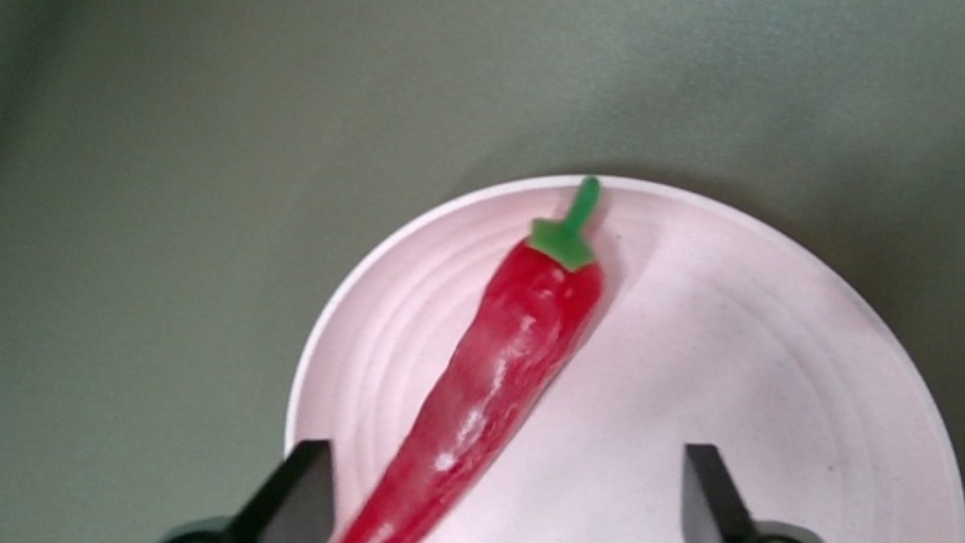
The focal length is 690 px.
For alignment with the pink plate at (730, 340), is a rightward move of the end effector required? yes
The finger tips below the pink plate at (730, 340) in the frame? yes
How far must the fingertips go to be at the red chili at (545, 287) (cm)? ~4 centimeters
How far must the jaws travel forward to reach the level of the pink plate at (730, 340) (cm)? ~4 centimeters
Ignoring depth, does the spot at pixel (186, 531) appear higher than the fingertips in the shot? no
